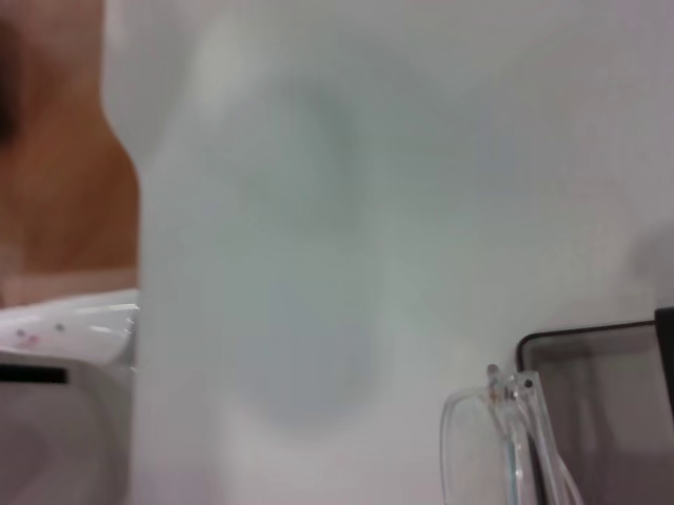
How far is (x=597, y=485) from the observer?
27.4 cm

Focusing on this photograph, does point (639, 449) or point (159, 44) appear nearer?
point (639, 449)

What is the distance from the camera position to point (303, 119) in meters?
0.335

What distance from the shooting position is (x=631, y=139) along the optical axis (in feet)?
1.003

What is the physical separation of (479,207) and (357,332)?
0.085 meters

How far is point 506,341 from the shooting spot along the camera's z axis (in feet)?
0.965

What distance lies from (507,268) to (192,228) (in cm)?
15.9

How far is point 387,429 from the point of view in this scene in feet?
0.966

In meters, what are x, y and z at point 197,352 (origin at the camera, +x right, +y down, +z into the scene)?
(-0.072, 0.049, 0.315)

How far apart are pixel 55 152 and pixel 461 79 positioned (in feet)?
2.121

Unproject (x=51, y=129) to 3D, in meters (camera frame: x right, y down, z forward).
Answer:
(-0.373, -0.159, 0.820)

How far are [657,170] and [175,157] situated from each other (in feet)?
0.786

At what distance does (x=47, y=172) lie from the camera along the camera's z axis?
807mm

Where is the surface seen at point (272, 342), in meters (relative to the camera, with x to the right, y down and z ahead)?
(-0.035, 0.043, 0.311)

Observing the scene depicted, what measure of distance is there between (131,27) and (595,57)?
0.249 meters

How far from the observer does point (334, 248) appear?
1.038ft

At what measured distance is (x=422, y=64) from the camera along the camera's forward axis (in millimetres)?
332

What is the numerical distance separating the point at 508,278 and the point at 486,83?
101 millimetres

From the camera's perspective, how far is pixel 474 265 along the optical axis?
0.304m
